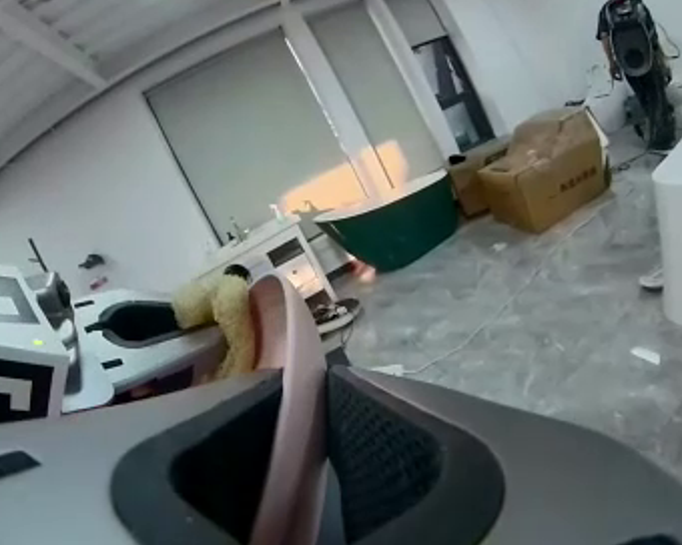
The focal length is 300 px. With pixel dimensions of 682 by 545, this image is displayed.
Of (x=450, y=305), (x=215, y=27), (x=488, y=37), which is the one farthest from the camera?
(x=488, y=37)

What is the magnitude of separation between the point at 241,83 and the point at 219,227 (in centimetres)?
147.5

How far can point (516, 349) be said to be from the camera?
4.147ft

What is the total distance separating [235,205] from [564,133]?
2829 mm

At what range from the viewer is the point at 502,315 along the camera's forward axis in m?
1.49

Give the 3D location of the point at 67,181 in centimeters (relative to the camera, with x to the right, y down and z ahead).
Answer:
(-270.4, -80.7, 224.2)

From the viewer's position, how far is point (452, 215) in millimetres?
2586

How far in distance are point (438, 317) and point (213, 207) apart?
225.3cm

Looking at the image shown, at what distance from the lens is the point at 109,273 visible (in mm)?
2547

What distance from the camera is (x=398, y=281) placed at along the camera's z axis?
2.37 m

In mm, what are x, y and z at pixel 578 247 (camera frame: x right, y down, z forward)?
(1420, -103, 1579)

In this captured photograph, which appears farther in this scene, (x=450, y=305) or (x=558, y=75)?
(x=558, y=75)

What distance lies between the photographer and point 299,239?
2421mm

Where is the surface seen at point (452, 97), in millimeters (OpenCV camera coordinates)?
(1413, -2111, 3251)

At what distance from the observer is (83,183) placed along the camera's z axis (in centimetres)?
229.5

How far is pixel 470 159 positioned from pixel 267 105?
199.7 cm

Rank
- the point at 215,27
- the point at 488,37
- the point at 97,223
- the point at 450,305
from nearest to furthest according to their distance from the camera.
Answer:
the point at 450,305, the point at 215,27, the point at 97,223, the point at 488,37

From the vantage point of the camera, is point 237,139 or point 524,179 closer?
point 524,179

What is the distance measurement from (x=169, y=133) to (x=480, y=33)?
371.5 cm

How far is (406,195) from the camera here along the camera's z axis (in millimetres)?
2340

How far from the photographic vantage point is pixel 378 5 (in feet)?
8.20

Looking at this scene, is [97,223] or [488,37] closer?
[97,223]

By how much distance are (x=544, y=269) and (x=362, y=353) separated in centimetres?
115.5
